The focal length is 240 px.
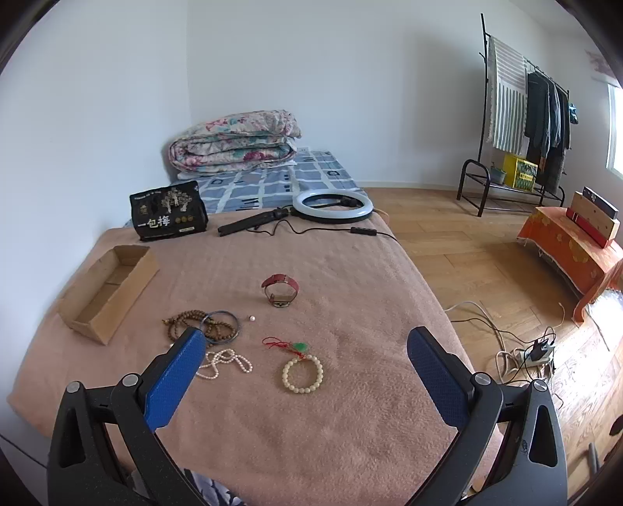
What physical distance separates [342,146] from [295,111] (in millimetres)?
430

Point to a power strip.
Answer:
(534, 356)

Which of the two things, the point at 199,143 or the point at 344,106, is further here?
the point at 344,106

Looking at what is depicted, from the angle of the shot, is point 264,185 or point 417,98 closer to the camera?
point 264,185

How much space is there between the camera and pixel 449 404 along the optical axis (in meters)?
0.06

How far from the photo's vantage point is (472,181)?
169.5 centimetres

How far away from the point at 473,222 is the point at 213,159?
168.6 cm

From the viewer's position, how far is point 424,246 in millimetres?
1130

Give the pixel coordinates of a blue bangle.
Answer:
(220,326)

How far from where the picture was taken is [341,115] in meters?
1.49

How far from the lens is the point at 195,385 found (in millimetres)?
283

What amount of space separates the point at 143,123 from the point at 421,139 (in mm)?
1903

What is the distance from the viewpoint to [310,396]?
0.907 feet

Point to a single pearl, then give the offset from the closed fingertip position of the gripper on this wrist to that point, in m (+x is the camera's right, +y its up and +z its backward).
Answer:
[252,318], offset (-0.091, -0.063, -0.254)

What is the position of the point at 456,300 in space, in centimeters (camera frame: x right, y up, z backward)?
(59.7, -16.8, -81.5)

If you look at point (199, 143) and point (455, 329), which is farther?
point (199, 143)

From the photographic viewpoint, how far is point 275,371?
12.19 inches

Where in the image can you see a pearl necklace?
(226, 358)

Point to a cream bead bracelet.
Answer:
(303, 375)

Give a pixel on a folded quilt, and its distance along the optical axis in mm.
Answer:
[234, 142], 1135 mm

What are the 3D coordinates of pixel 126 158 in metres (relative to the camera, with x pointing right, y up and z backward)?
(-0.793, 0.441, -0.767)

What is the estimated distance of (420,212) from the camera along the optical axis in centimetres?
145.3

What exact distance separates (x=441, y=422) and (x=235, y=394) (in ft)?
0.92
